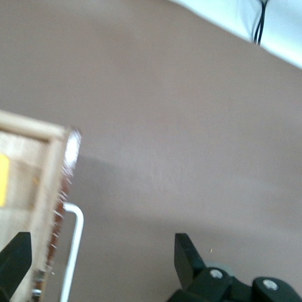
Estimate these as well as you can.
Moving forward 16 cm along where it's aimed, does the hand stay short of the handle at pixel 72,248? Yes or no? Yes.
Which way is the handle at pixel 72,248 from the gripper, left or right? Left.
